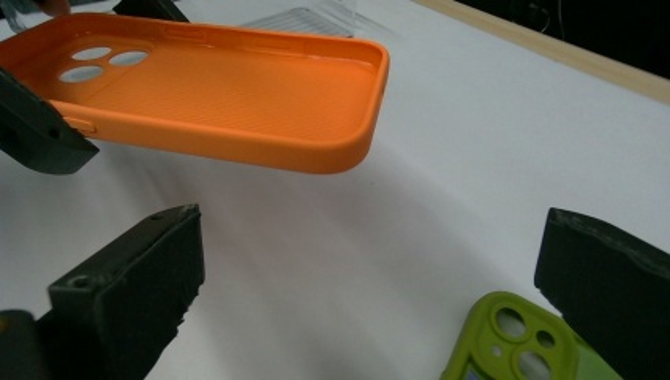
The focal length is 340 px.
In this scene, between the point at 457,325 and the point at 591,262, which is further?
the point at 457,325

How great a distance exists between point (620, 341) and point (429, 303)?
10.1 centimetres

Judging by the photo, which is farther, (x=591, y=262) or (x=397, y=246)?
(x=397, y=246)

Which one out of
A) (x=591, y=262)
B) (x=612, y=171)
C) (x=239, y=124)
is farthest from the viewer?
(x=612, y=171)

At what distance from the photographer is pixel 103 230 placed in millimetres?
193

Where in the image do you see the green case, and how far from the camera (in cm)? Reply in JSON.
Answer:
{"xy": [512, 339], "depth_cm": 14.1}

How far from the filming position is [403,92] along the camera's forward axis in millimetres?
282

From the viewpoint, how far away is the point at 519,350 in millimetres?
138

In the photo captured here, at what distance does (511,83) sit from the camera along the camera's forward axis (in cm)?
29.3

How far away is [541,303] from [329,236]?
0.356 ft

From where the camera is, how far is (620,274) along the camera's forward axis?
65 millimetres

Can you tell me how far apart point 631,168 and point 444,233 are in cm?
14.2

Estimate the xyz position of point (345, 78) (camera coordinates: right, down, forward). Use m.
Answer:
(0.004, -0.045, 0.140)

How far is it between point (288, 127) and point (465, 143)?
0.530 ft

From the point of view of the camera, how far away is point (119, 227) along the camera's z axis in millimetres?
194

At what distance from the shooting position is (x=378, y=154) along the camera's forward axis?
233 mm

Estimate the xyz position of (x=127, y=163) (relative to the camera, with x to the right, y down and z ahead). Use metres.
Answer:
(-0.138, -0.017, 0.228)

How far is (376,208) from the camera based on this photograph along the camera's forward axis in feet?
0.661
